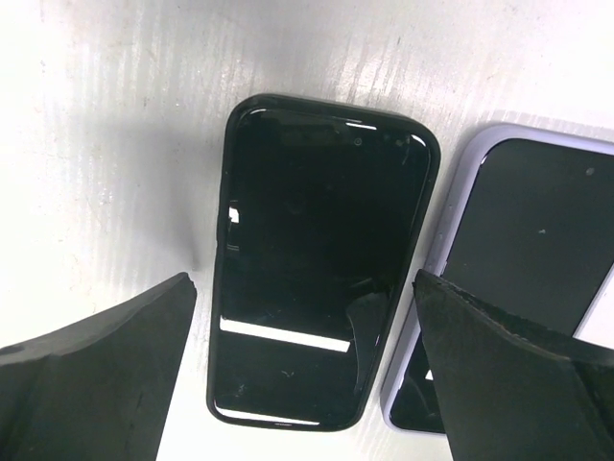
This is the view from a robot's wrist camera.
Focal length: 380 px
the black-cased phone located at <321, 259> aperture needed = 77 mm
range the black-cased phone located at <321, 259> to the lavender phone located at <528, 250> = 82 mm
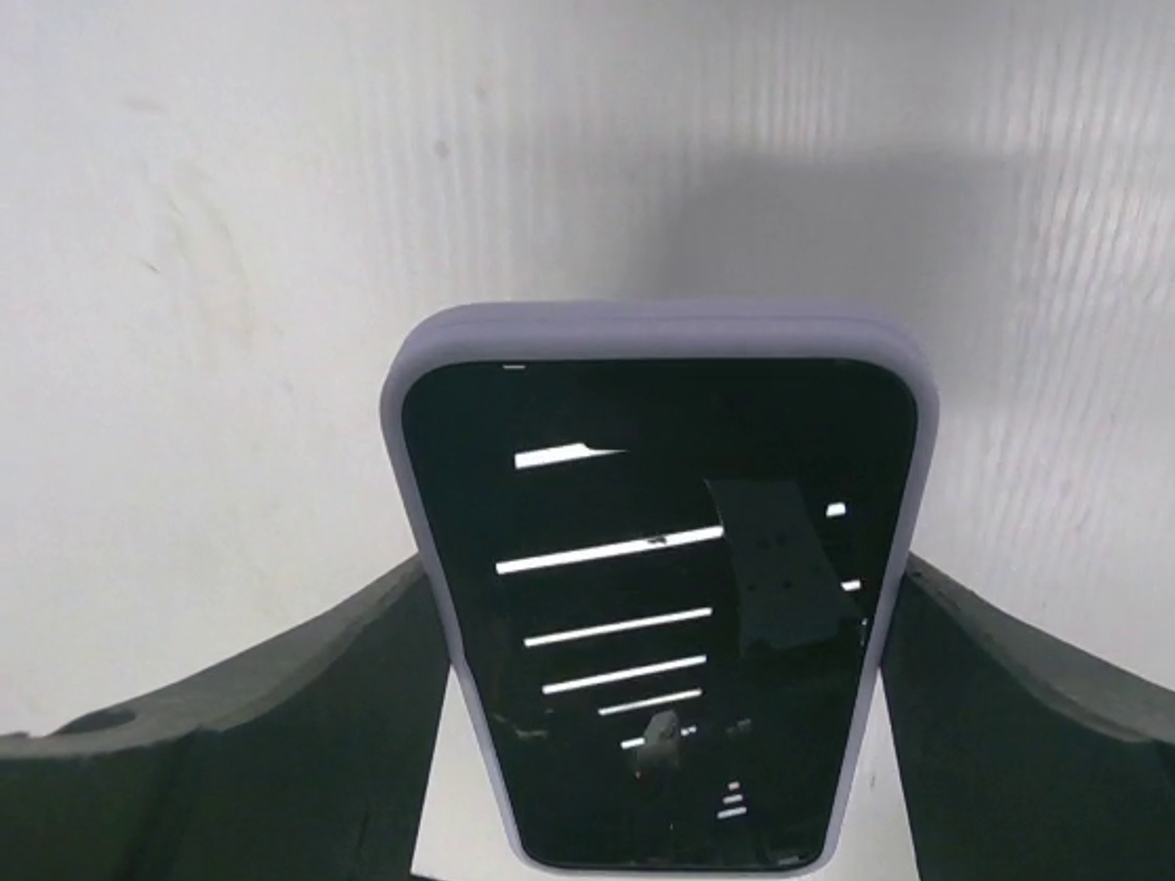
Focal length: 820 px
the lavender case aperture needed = 73 mm
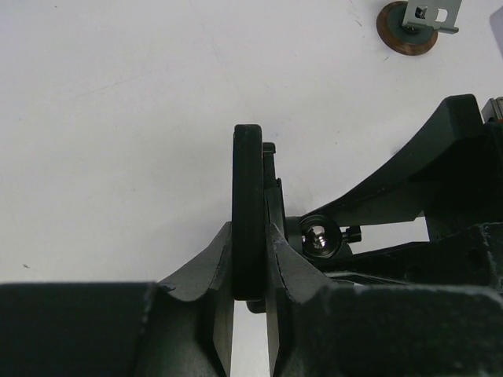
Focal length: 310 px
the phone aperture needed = 13 mm
